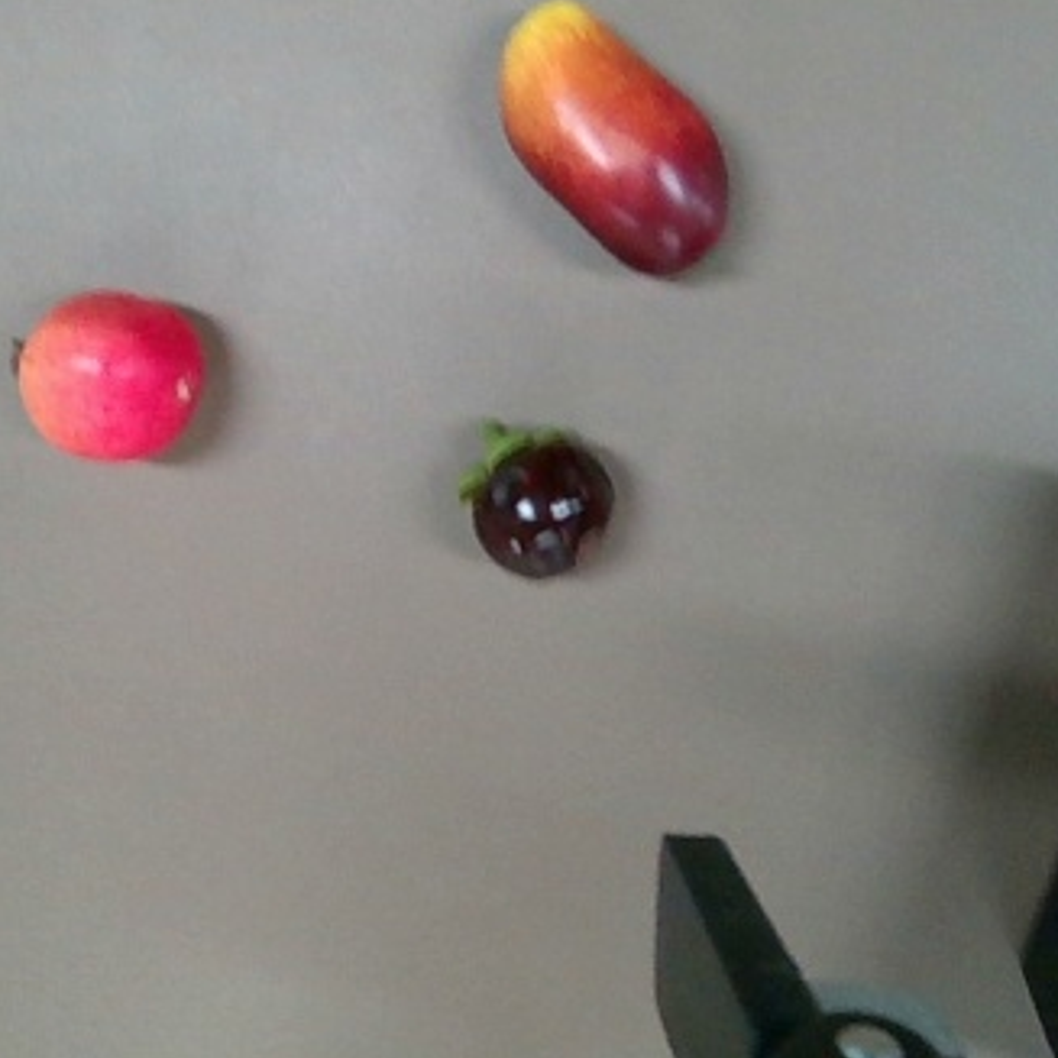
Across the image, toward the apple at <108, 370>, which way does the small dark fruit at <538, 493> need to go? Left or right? left
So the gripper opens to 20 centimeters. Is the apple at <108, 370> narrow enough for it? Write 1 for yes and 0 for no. 1
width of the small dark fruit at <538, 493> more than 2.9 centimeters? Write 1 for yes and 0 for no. 1
